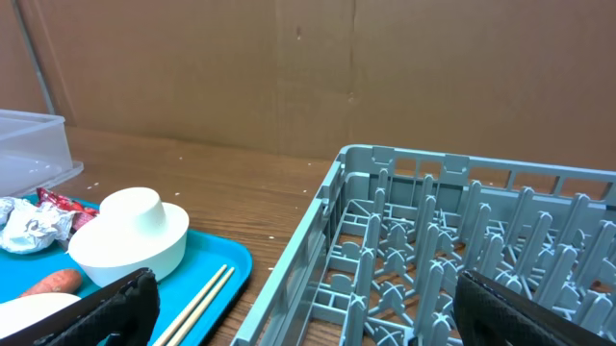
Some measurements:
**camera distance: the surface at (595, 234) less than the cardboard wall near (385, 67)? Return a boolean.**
true

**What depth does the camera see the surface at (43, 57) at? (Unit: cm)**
I'd say 78.8cm.

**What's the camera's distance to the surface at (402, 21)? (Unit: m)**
It's about 0.504m away.

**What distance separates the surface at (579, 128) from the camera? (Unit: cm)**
About 48.6cm.

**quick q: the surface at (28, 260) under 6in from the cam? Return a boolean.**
false

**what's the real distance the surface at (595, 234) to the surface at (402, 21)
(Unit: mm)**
Roughly 386mm.

